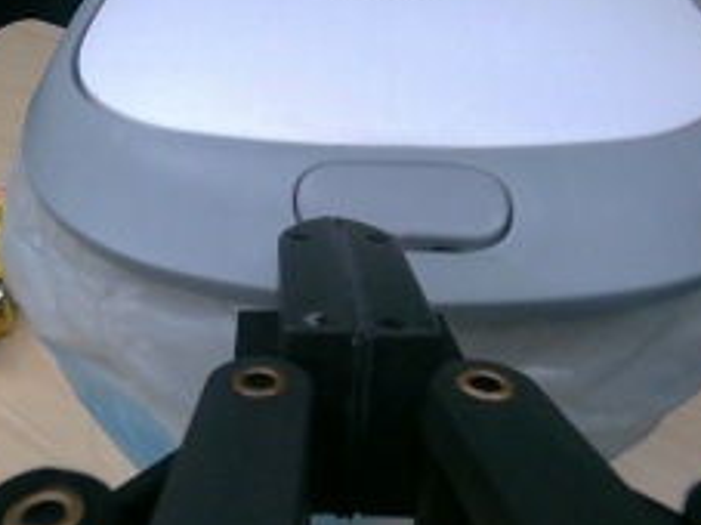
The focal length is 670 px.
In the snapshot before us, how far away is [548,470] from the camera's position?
0.06 metres

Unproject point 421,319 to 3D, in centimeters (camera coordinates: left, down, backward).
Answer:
(-0.8, 0.7, -8.0)

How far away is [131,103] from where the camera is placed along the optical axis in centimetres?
14.8

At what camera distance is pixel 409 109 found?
14.3 centimetres

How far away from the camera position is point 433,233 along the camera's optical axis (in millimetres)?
108

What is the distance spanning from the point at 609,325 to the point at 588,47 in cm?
8.2

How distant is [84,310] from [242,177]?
1.76 inches

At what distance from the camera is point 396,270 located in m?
0.09

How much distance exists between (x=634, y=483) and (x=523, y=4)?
279 millimetres

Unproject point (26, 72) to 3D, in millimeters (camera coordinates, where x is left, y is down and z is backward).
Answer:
(327, -191, -632)

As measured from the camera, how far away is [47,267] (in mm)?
151

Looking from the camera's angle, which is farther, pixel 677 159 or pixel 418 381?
pixel 677 159

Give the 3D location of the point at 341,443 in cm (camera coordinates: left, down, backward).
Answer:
(0.1, 2.1, -8.0)

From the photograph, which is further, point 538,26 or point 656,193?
point 538,26

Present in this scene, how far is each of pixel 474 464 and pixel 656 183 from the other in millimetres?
98

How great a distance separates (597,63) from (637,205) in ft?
0.15

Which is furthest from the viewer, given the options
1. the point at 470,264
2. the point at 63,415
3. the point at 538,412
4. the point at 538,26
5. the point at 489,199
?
the point at 63,415

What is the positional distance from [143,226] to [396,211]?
0.154 ft

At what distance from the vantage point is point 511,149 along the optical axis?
143mm

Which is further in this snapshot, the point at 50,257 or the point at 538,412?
the point at 50,257

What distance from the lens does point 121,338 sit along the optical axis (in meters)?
0.13

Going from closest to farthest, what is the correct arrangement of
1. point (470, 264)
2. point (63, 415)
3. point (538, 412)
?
point (538, 412)
point (470, 264)
point (63, 415)

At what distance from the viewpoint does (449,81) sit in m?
0.16
